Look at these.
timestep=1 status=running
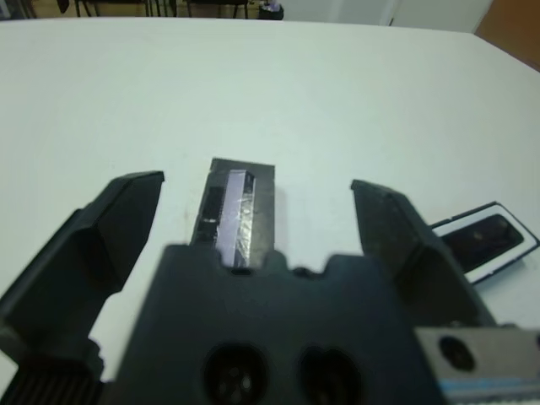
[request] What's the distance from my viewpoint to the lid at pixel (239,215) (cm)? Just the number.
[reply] 17.5
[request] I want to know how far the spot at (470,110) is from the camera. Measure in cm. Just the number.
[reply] 37.6
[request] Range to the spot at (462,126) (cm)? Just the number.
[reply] 34.0
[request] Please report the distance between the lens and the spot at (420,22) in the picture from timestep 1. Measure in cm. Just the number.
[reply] 210.5
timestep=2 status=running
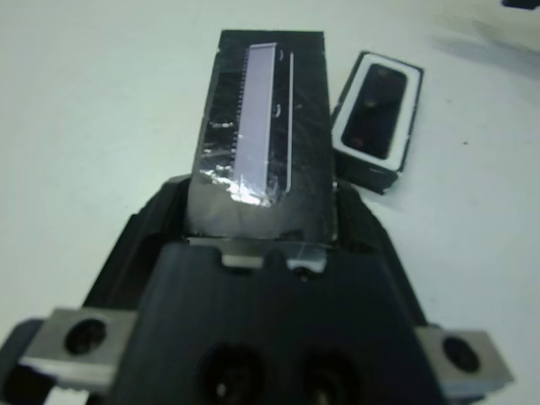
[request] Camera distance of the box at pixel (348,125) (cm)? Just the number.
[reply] 15.0
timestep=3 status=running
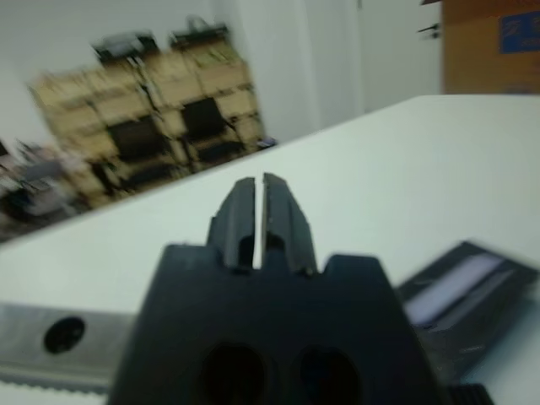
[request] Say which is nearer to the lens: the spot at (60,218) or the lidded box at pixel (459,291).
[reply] lidded box at pixel (459,291)
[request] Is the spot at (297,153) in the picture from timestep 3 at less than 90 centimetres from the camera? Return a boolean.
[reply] True
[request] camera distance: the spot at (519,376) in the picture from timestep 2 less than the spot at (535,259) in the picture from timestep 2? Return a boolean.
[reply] True
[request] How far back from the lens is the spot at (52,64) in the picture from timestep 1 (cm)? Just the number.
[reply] 31.5
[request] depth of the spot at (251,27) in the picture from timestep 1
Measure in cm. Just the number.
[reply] 48.2
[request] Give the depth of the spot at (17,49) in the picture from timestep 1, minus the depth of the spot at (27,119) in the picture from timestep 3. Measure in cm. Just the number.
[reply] -247.8
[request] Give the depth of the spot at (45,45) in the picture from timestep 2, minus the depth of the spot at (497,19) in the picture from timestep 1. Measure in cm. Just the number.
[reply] -119.2
